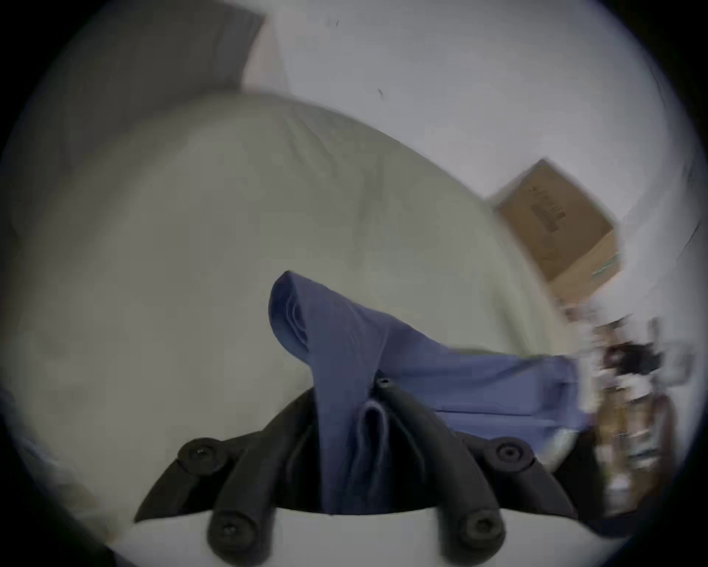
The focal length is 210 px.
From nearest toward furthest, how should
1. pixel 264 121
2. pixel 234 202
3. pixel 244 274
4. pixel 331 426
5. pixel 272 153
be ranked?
1. pixel 331 426
2. pixel 244 274
3. pixel 234 202
4. pixel 272 153
5. pixel 264 121

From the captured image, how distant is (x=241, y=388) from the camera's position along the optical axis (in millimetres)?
132

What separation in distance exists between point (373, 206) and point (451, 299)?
20.4 cm

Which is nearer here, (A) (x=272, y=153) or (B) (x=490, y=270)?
(A) (x=272, y=153)

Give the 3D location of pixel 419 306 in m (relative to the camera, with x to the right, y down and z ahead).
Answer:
(0.081, 0.027, 0.254)

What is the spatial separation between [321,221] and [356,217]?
2.50 inches

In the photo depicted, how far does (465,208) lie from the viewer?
0.66 meters

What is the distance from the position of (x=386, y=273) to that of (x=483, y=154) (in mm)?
1076

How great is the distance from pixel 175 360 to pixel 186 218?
162mm

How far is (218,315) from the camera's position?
15.3 centimetres

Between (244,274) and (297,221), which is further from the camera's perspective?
(297,221)

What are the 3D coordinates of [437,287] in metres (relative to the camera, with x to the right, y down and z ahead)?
(0.124, 0.003, 0.296)

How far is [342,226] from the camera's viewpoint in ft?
0.93

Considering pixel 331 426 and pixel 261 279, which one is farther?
pixel 261 279

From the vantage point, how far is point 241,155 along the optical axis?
0.29 m

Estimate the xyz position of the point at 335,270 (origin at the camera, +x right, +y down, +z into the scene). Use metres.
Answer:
(-0.022, -0.016, 0.234)

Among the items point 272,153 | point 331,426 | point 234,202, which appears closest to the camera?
point 331,426

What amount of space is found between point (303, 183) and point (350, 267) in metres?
0.18

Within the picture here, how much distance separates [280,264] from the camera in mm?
208

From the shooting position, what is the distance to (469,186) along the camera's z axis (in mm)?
985

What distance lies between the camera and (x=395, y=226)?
1.130ft

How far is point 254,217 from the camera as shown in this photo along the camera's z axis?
0.746 feet

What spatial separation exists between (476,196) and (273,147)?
111.2cm
